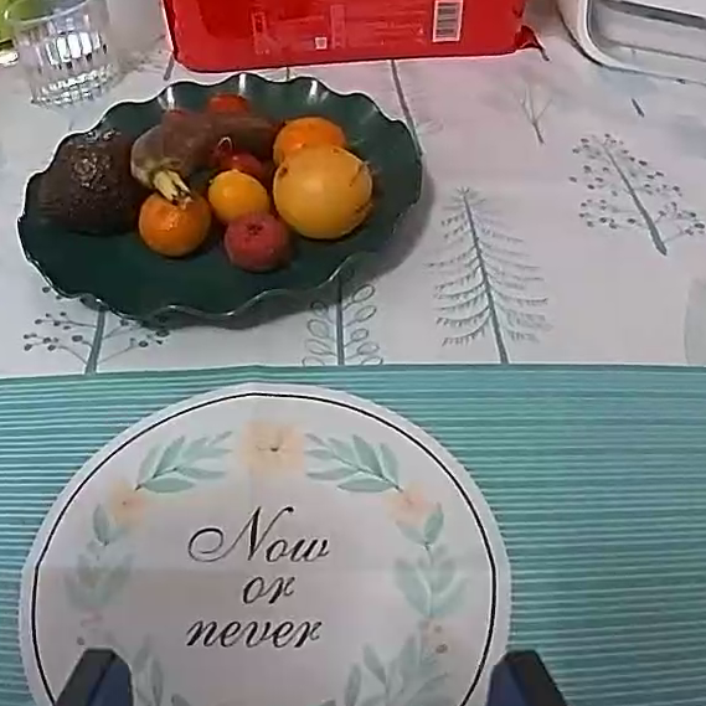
Operator: If the avocado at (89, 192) slides left in the image, does the sideways gap between it and the large yellow-orange fruit at (323, 186) get smaller?
Robot: No
Operator: Claim one: the large yellow-orange fruit at (323, 186) sits left of the avocado. Claim two: the large yellow-orange fruit at (323, 186) sits right of the avocado. Which claim is true, the first claim or the second claim?
Robot: The second claim
Operator: Is the dark green wavy-rimmed plate at (109, 271) farther from the left or right edge of the photo?
Robot: Right
